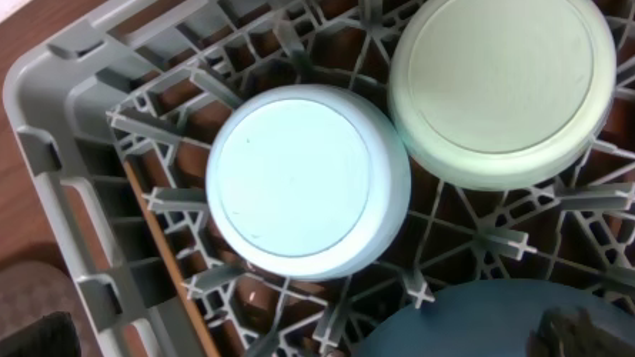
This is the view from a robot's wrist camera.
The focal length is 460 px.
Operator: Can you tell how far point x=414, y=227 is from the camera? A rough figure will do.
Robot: The camera is 0.31 meters from point x=414, y=227.
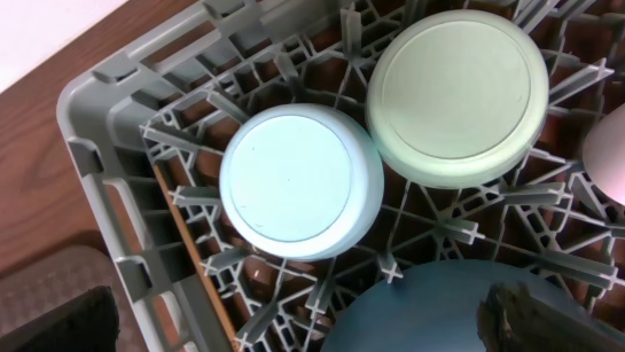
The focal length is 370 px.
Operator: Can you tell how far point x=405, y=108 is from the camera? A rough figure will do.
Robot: The camera is 0.23 meters from point x=405, y=108.
